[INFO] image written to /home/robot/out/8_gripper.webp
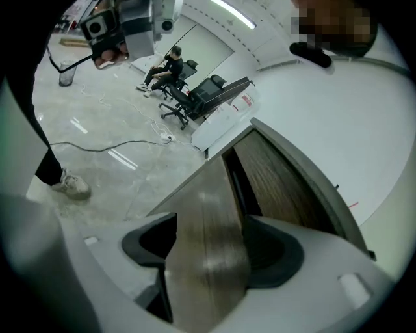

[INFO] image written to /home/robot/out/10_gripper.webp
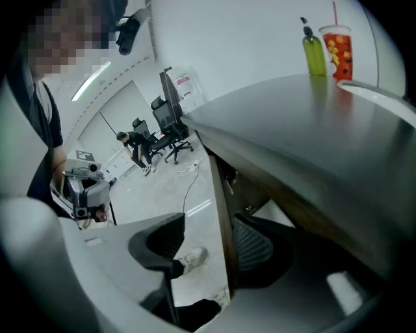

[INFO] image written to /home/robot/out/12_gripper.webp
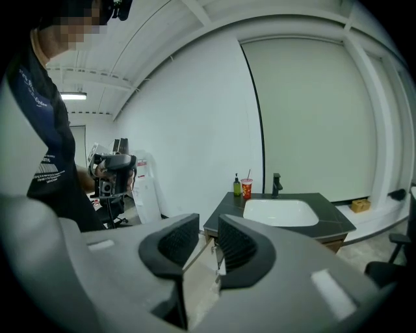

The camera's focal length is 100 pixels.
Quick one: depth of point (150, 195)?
1.40 m
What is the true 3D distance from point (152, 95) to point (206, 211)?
1.90 m
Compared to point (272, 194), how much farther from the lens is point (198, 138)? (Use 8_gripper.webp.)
1.41 m
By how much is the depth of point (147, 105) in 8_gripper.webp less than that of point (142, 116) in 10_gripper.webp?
1.53 m
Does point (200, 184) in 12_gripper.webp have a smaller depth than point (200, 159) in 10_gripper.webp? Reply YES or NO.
YES
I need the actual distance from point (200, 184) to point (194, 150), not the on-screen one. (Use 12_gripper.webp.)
0.37 m
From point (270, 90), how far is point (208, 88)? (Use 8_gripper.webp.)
1.04 m
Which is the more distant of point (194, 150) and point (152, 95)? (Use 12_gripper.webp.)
point (152, 95)
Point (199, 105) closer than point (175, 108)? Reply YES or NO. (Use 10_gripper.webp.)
YES
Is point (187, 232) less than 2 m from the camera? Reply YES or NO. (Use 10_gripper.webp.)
YES
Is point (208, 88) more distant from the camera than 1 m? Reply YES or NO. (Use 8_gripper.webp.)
YES
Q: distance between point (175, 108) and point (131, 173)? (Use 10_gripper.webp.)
2.17 m
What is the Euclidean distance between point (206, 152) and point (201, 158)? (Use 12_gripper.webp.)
0.09 m
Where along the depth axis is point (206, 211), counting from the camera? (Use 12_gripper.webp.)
1.08 m
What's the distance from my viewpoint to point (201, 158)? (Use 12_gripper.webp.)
1.00 m
